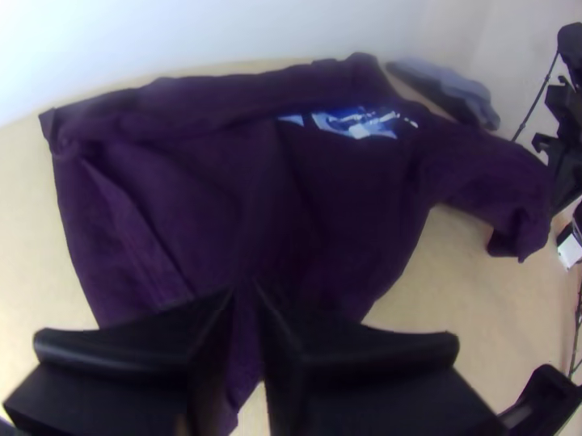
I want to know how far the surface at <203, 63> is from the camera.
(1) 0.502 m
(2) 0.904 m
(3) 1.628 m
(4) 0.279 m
1

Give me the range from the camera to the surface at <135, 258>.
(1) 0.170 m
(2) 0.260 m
1

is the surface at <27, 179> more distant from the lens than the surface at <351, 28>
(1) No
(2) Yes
1

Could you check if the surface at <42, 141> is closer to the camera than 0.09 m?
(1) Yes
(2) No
2

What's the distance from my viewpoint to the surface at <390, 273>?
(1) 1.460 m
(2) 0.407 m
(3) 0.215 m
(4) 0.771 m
3

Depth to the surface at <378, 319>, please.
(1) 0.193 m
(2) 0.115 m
1

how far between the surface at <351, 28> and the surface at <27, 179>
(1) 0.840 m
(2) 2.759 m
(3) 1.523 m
1

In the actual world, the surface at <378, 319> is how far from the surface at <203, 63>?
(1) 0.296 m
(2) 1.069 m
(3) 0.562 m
3

